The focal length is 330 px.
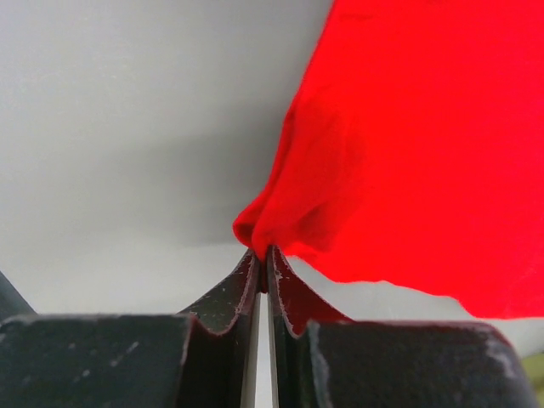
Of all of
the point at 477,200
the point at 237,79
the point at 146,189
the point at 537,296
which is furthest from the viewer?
the point at 537,296

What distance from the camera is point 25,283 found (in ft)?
0.505

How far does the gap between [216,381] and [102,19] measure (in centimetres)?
10.4

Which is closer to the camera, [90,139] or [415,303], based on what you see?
[90,139]

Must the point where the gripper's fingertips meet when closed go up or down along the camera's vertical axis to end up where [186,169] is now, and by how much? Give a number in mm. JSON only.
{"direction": "up", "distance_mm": 35}

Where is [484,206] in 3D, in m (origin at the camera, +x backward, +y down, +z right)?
(-0.163, 0.000, 0.105)

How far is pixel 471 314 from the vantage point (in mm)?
208

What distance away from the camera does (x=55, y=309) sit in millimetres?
168

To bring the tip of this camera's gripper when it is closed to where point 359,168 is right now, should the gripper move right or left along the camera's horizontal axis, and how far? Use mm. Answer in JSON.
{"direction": "right", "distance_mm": 41}

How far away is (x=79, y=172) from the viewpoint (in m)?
0.125

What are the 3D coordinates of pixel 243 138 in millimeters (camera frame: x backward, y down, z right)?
(-126, -26, -11)

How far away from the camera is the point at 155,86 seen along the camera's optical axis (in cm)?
11.0

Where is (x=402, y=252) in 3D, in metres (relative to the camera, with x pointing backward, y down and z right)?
(-0.175, 0.024, 0.069)

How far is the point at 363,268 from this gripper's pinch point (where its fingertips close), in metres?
0.061

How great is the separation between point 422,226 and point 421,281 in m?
0.043

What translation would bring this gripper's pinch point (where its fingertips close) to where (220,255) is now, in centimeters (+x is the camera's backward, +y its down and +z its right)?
(-1.2, 0.3, -2.1)

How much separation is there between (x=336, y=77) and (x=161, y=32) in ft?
0.197

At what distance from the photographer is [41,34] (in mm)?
97

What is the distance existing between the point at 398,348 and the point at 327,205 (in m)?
0.119

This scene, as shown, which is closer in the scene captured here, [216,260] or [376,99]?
[376,99]

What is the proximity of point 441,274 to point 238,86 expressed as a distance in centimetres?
15.4

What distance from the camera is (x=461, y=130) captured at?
0.137 metres

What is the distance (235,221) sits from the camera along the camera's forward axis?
149 millimetres

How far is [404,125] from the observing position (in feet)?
0.435

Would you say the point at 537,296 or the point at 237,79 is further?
the point at 537,296

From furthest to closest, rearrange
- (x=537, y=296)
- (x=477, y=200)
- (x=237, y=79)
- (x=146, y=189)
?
1. (x=537, y=296)
2. (x=477, y=200)
3. (x=146, y=189)
4. (x=237, y=79)

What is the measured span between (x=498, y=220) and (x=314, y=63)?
0.129m
